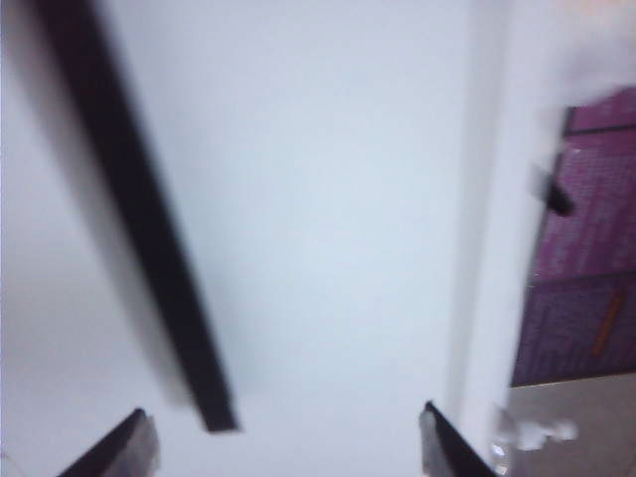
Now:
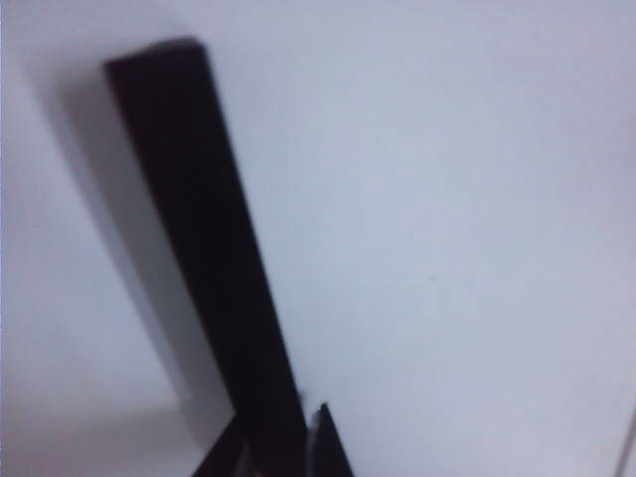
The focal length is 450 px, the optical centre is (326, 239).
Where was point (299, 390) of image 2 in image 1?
[190, 249]
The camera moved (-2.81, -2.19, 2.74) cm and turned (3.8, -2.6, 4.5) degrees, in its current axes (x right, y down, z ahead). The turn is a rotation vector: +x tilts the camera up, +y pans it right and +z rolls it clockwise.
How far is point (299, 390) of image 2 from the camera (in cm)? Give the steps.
Same point in image 1: (190, 249)
Lens distortion: small
Without the rotation = (190, 249) rotated by (-3.8, 2.6, -4.5) degrees = (214, 288)
Shift in y = 288 - 390 = -102 px
Pixels from centre = 288 - 239 = 49 px
Depth = (focal length * move down - pixels from centre * move ahead) / shift = (450 * (-2.19) - 49 * 2.74) / (-102) = (-985.5 - 134.26) / (-102) = -1119.76 / (-102) = 11.0 cm
